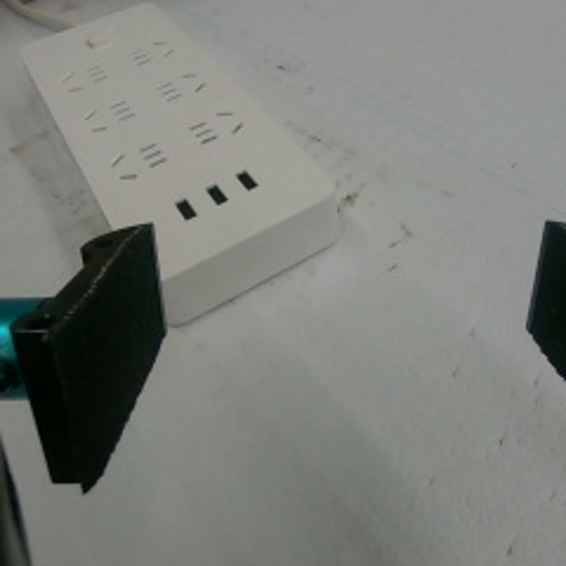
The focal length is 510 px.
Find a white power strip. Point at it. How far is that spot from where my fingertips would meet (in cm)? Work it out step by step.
Where the fingertips would meet: pixel (346, 312), depth ≈ 11.2 cm
White power strip: pixel (194, 168), depth ≈ 22.1 cm
Ahead = object depth − fingertip depth = 22.1 − 11.2 = 10.9 cm
Right of the fingertips ≈ -5.7 cm
Down from the fingertips ≈ -5.6 cm
Distance = √(ahead² + right² + down²) = √(10.9² + (-5.7)² + (-5.6)²) = 13.5 cm
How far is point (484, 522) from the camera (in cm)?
15.7
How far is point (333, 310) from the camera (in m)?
0.21
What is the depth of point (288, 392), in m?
0.19
